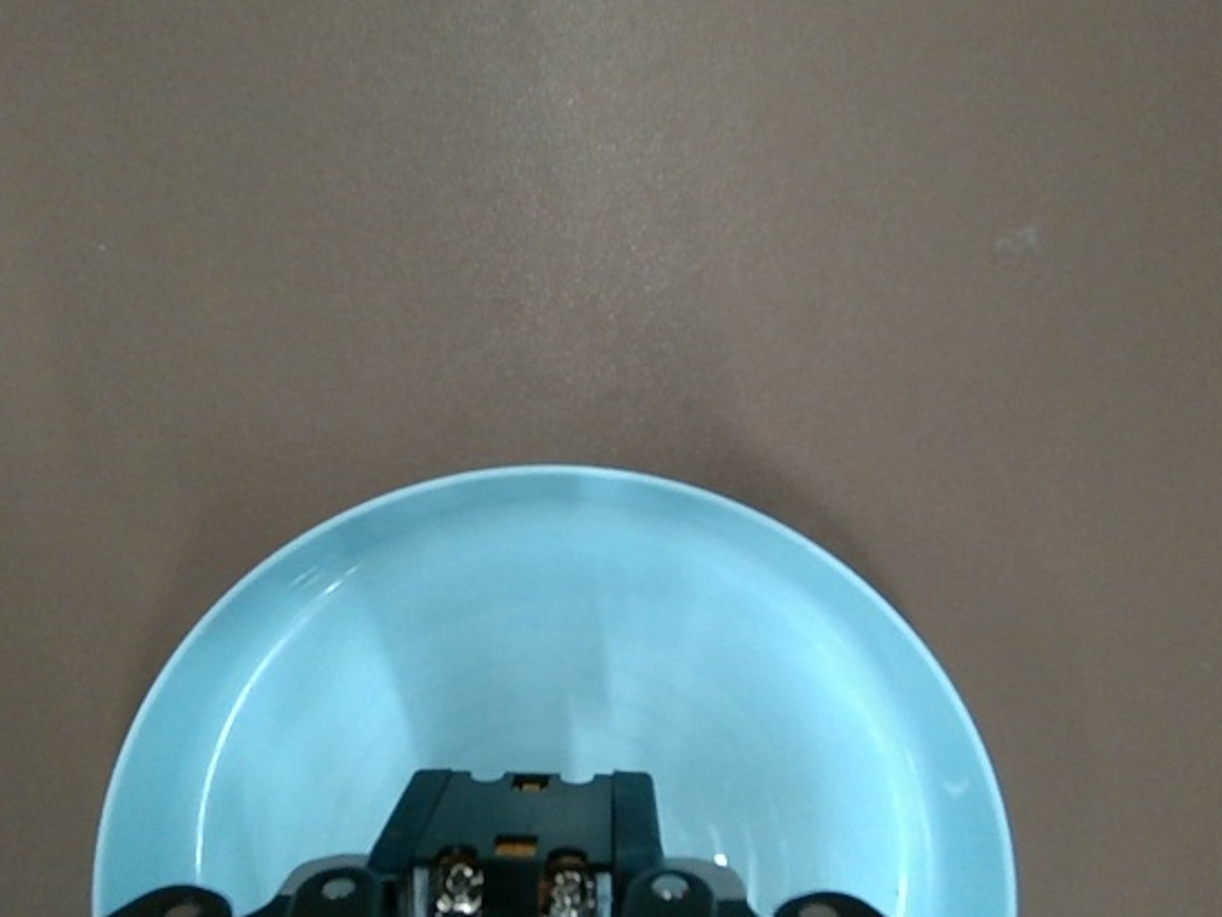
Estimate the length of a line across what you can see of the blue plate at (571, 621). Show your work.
Physical size ≈ 16.6 cm
Edges: (161, 675), (981, 748)
Size in pixels = √((981 − 161)² + (748 − 675)²) = 823 px
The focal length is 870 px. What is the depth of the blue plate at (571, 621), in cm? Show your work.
Depth = focal length × physical size ÷ size in pixels = 870 × 16.6 ÷ 823 = 17.5 cm
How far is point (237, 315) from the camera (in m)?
0.184
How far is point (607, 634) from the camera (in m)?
0.184
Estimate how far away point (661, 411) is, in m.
0.185
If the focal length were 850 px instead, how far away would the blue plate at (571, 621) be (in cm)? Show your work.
Depth = focal length × physical size ÷ size in pixels = 850 × 16.6 ÷ 823 = 17.1 cm
